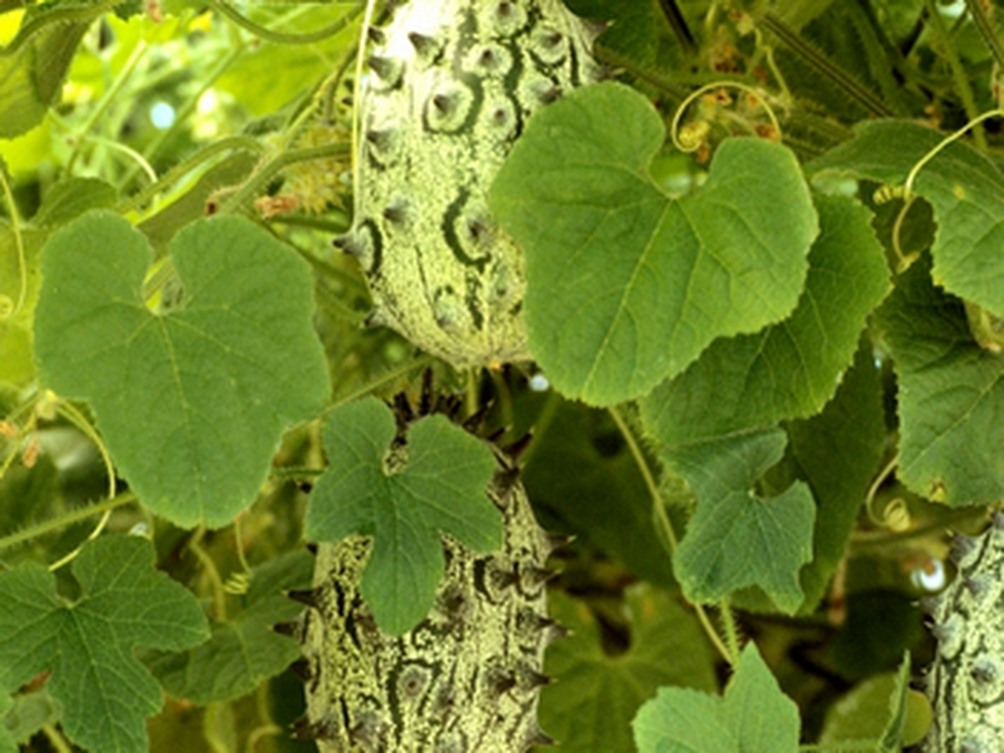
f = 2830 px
To pick up the green leaf near (646,243), how wide is it across?
1) 0.084 meters
2) 0.048 meters
1) 0.084 meters

Camera distance of the kiwano fruit near (432,671)?
1) 0.807 meters
2) 1.196 meters
1) 0.807 meters

depth of the green leaf near (646,243)
1) 0.399 meters
2) 1.424 meters
3) 0.753 meters
4) 2.691 meters
3) 0.753 meters

how far away is the small green fruit near (457,152) from the camera in this shot
1) 1.298 meters
2) 0.753 meters
3) 0.437 meters
2) 0.753 meters

